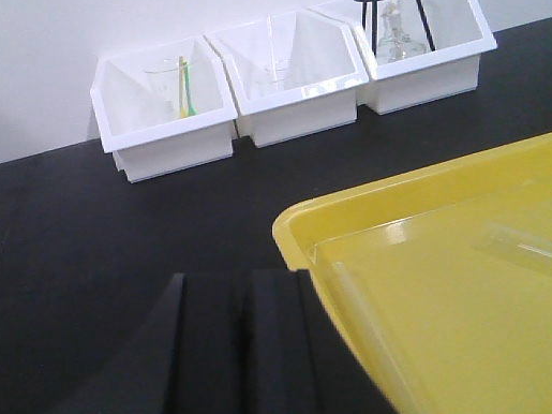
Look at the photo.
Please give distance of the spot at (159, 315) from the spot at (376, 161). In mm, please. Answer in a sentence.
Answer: It comes to 480 mm.
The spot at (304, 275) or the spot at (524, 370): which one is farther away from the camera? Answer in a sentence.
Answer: The spot at (524, 370) is the farther one.
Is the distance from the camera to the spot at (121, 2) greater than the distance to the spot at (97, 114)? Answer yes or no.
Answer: Yes.
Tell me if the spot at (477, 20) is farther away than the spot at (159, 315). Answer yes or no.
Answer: Yes.
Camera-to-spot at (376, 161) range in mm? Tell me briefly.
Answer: 553 mm or so.
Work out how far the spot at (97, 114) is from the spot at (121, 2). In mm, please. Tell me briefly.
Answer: About 226 mm apart.
